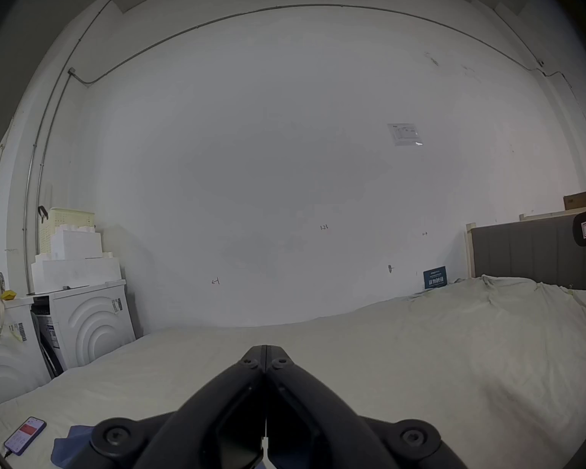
- Estimate how far from the lens the spot at (445, 200) is. Report lengths in mm. Reply in plain English.
- It's about 1149 mm away.
- How far does the spot at (149, 253) lie from the point of view of this shot? Report lengths in mm. Reply in plain English.
- The spot at (149, 253) sits about 1144 mm away.
- distance from camera to the spot at (195, 297)? Report lengths in mm. Reply in plain English.
- The camera is 1119 mm from the spot at (195, 297).
- Please report the distance between the lens and the spot at (182, 156). Report lengths in mm. Reply in plain English.
- Roughly 1181 mm.
- Is the spot at (387, 289) more distant from the camera than 620 mm? Yes or no?
- Yes.
- How much is the distance from the spot at (445, 200) to the spot at (143, 287)? Report lengths in mm. Reply in plain English.
- About 2000 mm, straight-line.
